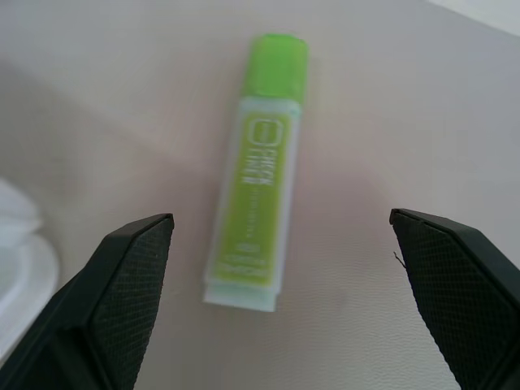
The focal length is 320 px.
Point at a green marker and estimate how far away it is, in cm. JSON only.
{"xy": [260, 211], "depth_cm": 11.4}
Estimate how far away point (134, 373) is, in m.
0.07
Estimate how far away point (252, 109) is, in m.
0.13
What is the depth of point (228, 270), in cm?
10.8
